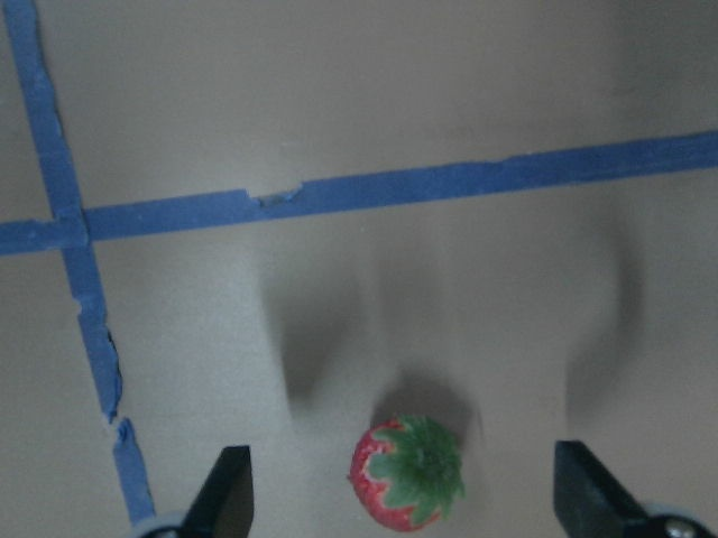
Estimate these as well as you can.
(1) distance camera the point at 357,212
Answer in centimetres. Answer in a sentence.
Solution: From the viewpoint of this photo, the point at 357,212 is 15.4 centimetres away.
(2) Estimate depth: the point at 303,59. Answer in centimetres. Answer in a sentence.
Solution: The camera is separated from the point at 303,59 by 14.5 centimetres.
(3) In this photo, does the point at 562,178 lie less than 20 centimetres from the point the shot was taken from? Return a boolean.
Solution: true
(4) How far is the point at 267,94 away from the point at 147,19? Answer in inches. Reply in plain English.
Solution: Straight-line distance, the point at 267,94 to the point at 147,19: 1.5 inches.
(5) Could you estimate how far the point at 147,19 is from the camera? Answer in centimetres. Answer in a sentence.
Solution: From where the picture was taken, the point at 147,19 is about 14.4 centimetres away.
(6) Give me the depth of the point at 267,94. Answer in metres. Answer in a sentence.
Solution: The range from the camera to the point at 267,94 is 0.147 metres.
